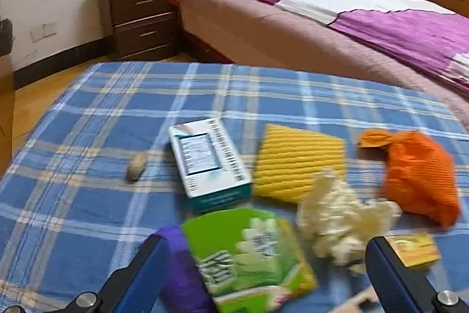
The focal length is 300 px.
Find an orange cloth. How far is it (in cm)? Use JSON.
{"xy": [421, 170], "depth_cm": 21.6}
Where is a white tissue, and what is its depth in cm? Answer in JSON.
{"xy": [339, 225], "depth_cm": 18.8}
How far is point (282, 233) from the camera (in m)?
0.16
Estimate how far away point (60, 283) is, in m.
0.15
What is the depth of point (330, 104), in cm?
35.6
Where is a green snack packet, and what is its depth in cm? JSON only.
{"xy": [248, 257], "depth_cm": 14.7}
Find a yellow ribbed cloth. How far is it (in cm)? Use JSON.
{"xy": [291, 156], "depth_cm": 24.9}
